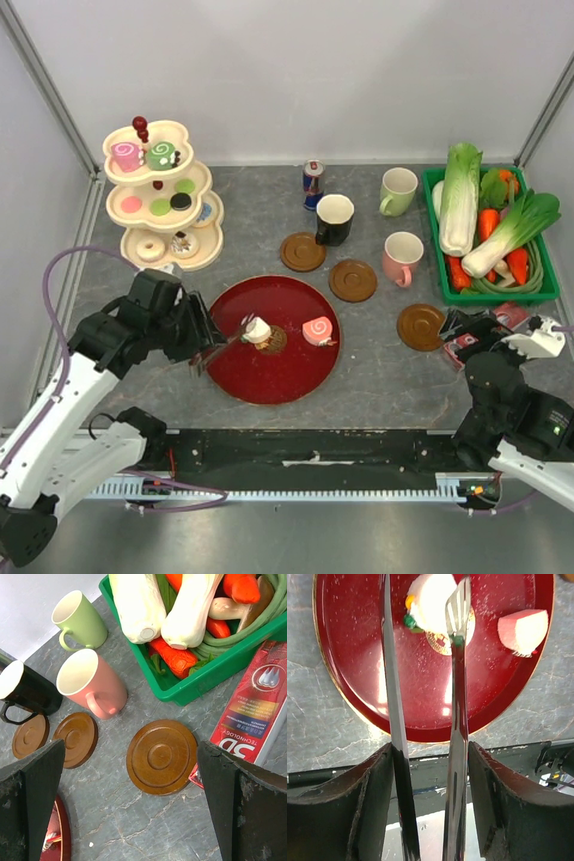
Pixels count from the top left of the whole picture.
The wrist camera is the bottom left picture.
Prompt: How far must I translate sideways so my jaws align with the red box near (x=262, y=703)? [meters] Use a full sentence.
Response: The side offset from the fingertips to the red box near (x=262, y=703) works out to 0.147 m right.

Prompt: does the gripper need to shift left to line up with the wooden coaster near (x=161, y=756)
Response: nope

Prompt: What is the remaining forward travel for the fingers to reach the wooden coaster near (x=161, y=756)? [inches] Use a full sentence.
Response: In the pointing direction, the distance still to close between the jaws and the wooden coaster near (x=161, y=756) is 3.4 in.

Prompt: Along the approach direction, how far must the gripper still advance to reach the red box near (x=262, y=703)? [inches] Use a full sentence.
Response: The forward offset of the red box near (x=262, y=703) from the gripper's fingertips along the approach axis is 3.7 in.

